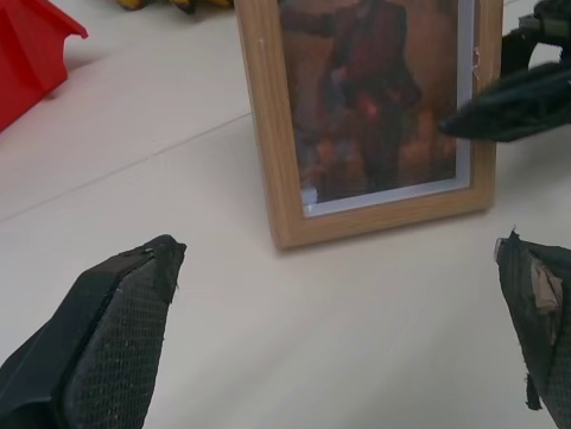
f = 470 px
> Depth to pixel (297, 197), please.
Approximately 0.22 m.
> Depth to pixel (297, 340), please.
Approximately 0.20 m.
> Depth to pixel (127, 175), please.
Approximately 0.30 m.
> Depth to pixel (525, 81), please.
Approximately 0.20 m.
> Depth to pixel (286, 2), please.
Approximately 0.19 m.
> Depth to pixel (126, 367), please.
Approximately 0.08 m.
